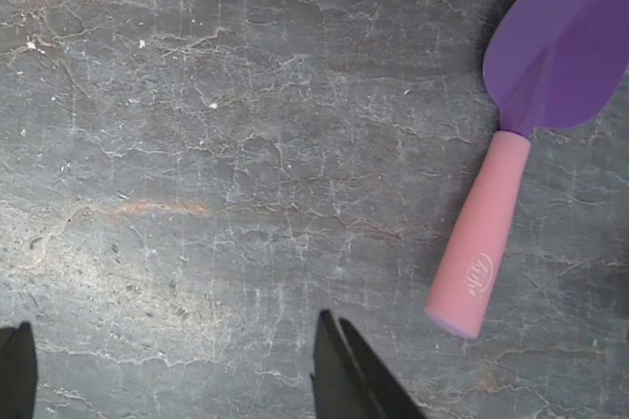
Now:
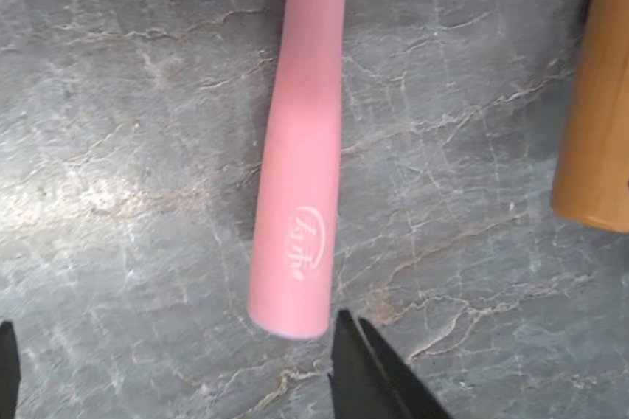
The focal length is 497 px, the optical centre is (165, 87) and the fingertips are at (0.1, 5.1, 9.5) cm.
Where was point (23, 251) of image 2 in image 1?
[284, 223]
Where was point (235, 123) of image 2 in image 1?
[435, 202]
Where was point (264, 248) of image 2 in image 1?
[449, 272]
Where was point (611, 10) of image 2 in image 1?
out of view
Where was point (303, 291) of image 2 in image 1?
[472, 304]
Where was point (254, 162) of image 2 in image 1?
[440, 228]
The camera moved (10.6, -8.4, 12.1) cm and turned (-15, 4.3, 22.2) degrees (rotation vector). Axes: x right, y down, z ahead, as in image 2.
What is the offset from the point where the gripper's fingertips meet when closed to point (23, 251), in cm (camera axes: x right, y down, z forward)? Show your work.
In image 1: (284, 223)
Lens distortion: small
With the camera's turn undone = (284, 223) rotated by (15, -4.3, -22.2) degrees = (260, 46)
Disparity in x = 260 - 23 = 237 px
Pixels from centre = 260 - 165 = 95 px
Depth = (focal length × move right - pixels from centre × move ahead) / disparity = (497 × 10.6 - 95 × 12.1) / 237 = (5268.2 - 1149.5) / 237 = 4118.7 / 237 = 17.4 cm
Right of the camera ≈ -5.0 cm
Down from the camera ≈ 5.4 cm
Offset = (right, down, depth) - fingertips = (-5.0, 5.4, 17.4) - (0.1, 5.1, 9.5) = (-5.1, 0.3, 7.9) cm
Between the fingers? no
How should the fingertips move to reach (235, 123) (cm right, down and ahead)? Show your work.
In image 1: (435, 202)
Lens distortion: small
With the camera's turn undone = (435, 202) rotated by (15, -4.3, -22.2) degrees = (387, -28)
Disparity in x = 387 - 235 = 152 px
Pixels from centre = 387 - 165 = 222 px
Depth = (focal length × move right - pixels from centre × move ahead) / disparity = (497 × 10.6 - 222 × 12.1) / 152 = (5268.2 - 2686.2) / 152 = 2582 / 152 = 17.0 cm
Right of the camera = (x - centre x) × depth / focal length = (235 - 165) × 17.0 / 497 = 2.4 cm
Down from the camera = (y - centre y) × depth / focal length = (123 - 87) × 17.0 / 497 = 1.2 cm
Offset = (right, down, depth) - fingertips = (2.4, 1.2, 17.0) - (0.1, 5.1, 9.5) = (2.3, -3.9, 7.5) cm
Between the fingers? no
